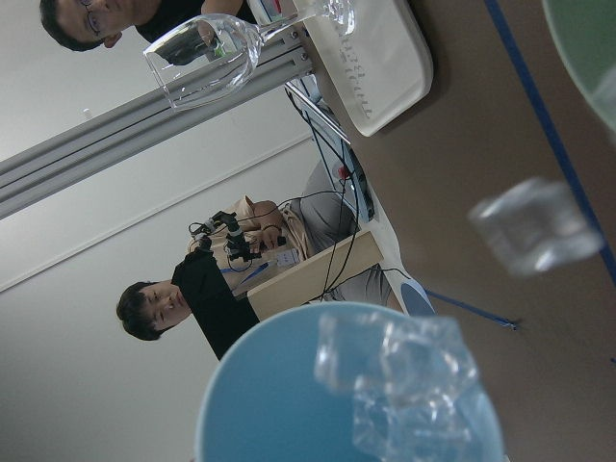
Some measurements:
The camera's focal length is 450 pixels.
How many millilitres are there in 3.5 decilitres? There are 350 millilitres in 3.5 decilitres.
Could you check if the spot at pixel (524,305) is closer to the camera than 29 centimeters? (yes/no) no
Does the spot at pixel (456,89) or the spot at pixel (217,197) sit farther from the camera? spot at pixel (217,197)
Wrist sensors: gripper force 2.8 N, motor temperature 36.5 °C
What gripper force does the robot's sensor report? 2.8 N
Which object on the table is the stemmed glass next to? A white tray
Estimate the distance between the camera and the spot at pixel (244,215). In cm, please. 174.9
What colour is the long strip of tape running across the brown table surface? Blue
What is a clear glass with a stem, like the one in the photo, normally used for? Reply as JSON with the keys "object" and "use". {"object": "wine glass", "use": "drinking wine"}
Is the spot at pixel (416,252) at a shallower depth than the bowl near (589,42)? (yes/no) no
